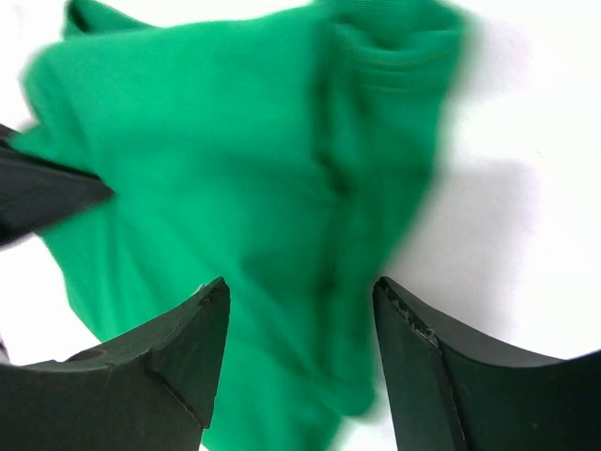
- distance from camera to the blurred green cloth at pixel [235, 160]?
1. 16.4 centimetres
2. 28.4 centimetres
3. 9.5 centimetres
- 1. 16.4 centimetres
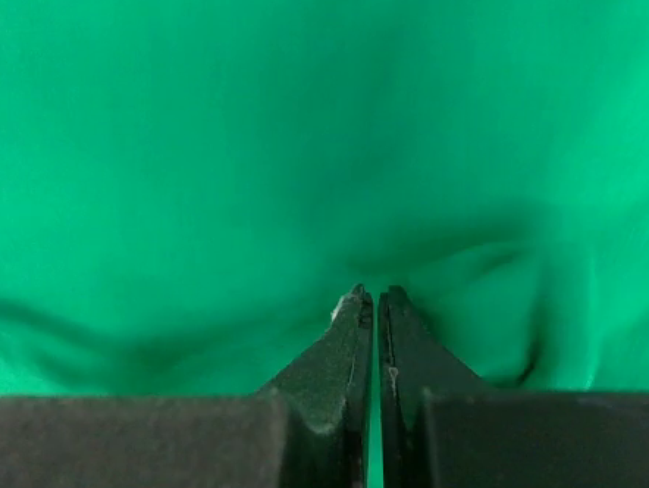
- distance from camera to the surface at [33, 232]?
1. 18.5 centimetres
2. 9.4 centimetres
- 1. 18.5 centimetres
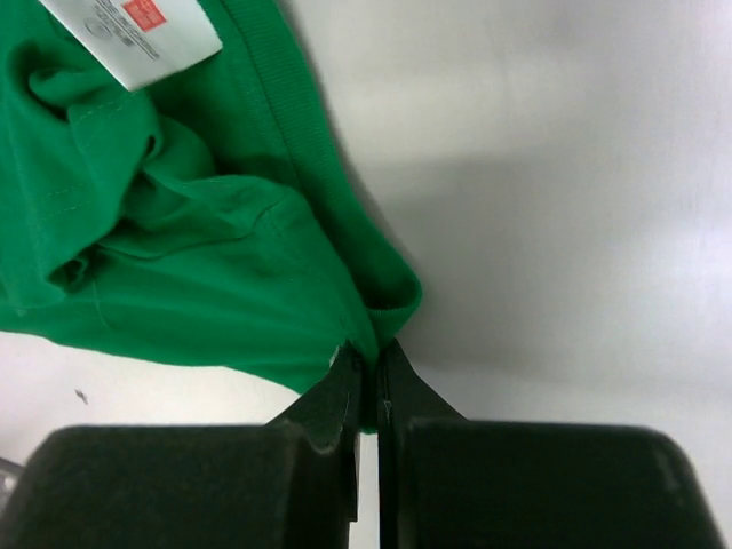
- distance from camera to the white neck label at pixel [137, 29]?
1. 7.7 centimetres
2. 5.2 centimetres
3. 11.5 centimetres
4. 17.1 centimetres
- 3. 11.5 centimetres
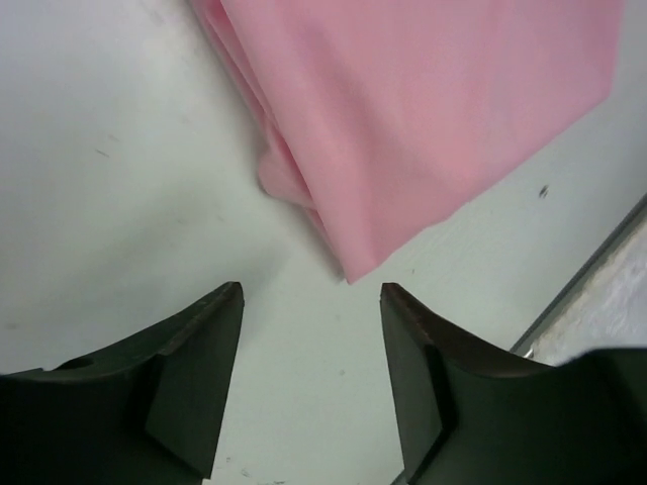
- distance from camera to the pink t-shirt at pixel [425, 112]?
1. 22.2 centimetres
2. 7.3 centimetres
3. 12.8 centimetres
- 1. 22.2 centimetres
